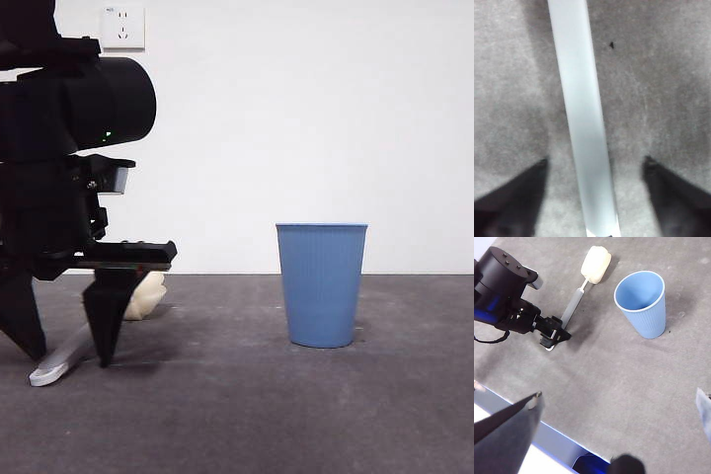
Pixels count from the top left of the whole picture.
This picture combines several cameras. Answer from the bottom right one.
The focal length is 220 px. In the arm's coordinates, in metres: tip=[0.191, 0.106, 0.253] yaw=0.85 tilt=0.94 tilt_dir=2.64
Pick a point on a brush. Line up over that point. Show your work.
Brush: pixel (577, 296)
Spot straight below the gripper: (666, 453)
Offset right in the image ≈ -0.174 m
Offset up in the image ≈ 0.344 m
Image right, in the arm's axes = (cos(yaw), sin(yaw)) = (cos(0.85), sin(0.85)) = (0.660, 0.751)
Image up, in the arm's axes = (-sin(yaw), cos(yaw)) = (-0.751, 0.660)
Move = offset right × image right + offset up × image up = -0.174 × (0.660, 0.751) + 0.344 × (-0.751, 0.660) = (-0.373, 0.096) m
New position = tip + move = (0.191, 0.106) + (-0.373, 0.096) = (-0.182, 0.202) m
Distance to move = √((-0.373)² + 0.096²) = 0.385 m
Lined up already (within 0.02 m)? 0.385 ≥ 0.02, so no
